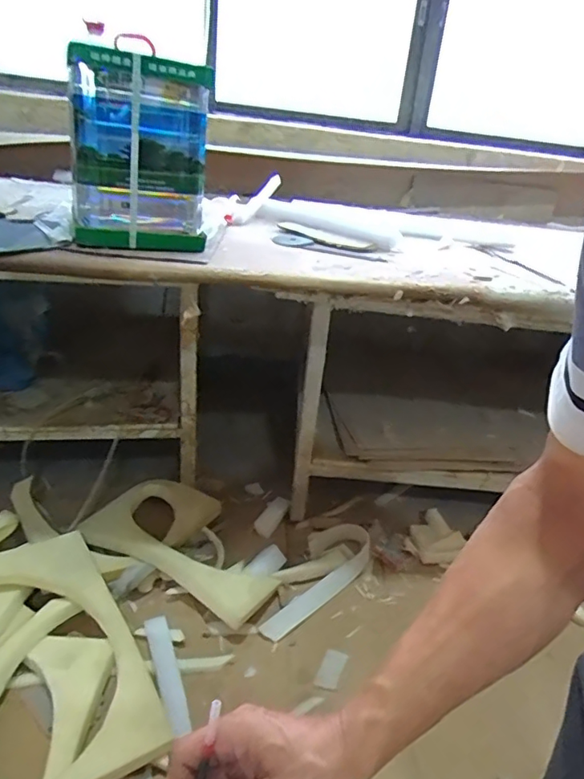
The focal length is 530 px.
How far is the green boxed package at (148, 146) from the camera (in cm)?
97.5
